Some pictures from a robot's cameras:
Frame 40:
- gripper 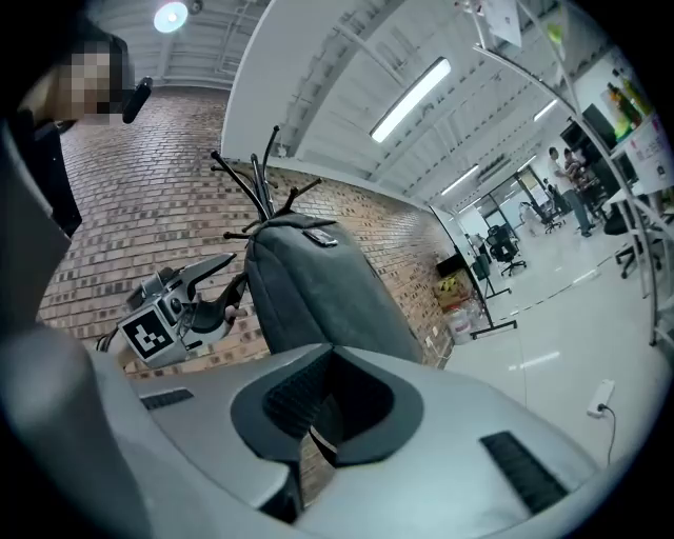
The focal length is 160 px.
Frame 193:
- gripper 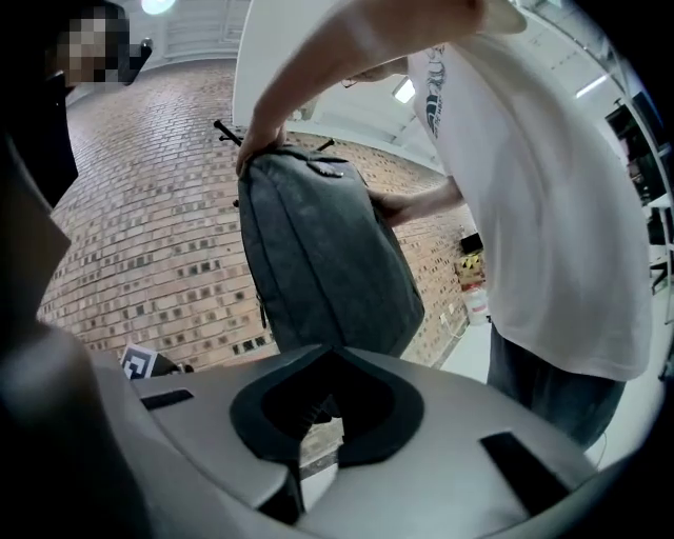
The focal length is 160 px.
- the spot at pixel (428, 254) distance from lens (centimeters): 143.1
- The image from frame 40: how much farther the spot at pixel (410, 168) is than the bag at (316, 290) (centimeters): 221.3
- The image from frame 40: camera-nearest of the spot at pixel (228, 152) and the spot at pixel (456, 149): spot at pixel (228, 152)
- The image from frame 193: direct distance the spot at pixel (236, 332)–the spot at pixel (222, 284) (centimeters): 22.0
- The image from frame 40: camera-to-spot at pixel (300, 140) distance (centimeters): 131.0
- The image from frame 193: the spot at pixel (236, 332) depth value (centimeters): 60.4
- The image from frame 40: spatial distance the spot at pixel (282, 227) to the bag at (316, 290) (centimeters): 13.3
